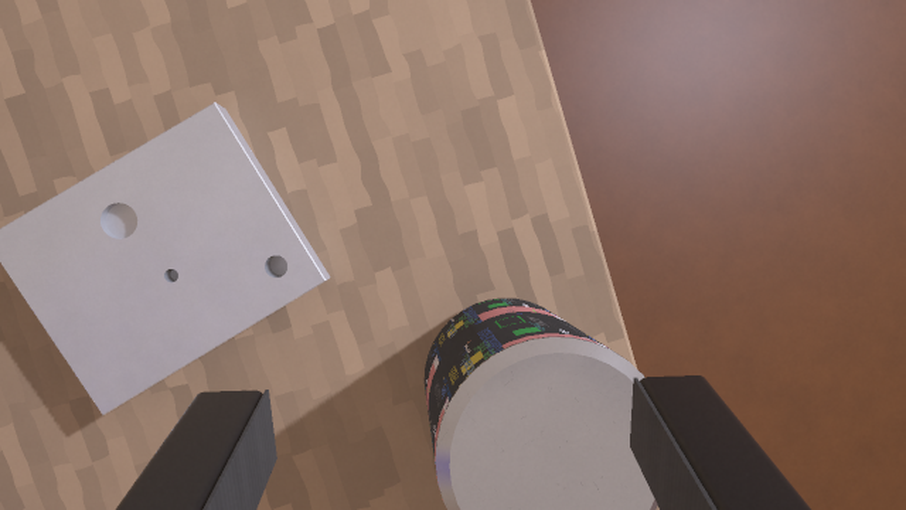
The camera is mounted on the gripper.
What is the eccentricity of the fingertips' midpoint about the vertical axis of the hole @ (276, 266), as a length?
2.6 inches
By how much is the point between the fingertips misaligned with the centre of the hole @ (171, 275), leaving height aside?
4.2 inches
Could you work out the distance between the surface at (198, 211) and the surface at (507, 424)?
6.4 inches
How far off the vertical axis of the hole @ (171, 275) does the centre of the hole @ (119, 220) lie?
1.2 inches
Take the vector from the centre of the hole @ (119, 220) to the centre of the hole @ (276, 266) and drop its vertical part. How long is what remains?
2.6 inches
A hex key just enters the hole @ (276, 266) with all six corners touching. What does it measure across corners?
0.4 inches
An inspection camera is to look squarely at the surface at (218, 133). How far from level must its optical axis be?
90 deg
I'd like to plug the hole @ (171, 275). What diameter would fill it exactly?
0.2 inches
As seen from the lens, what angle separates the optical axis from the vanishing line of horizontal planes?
85 deg
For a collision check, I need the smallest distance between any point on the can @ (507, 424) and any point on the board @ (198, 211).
2.2 inches
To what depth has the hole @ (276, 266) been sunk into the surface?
0.5 inches
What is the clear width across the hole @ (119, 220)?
0.6 inches
